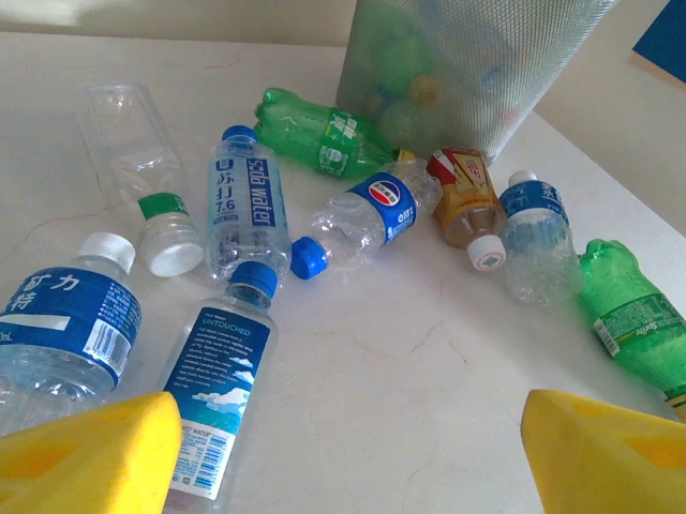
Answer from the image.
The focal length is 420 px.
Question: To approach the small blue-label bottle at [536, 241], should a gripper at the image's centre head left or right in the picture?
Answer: right

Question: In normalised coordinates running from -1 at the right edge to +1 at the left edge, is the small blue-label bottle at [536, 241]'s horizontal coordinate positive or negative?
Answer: negative

